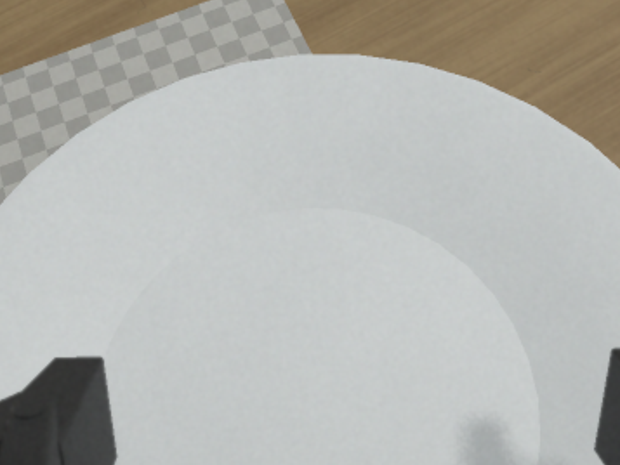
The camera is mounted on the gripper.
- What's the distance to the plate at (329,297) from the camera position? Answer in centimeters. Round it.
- Around 21cm.
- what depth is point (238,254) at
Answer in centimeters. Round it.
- Around 22cm.
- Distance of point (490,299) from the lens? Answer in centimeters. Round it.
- Around 20cm.
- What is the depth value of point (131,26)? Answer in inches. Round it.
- Around 11in.
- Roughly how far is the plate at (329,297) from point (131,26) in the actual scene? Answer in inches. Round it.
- Around 5in.
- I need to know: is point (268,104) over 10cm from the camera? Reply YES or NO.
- YES.
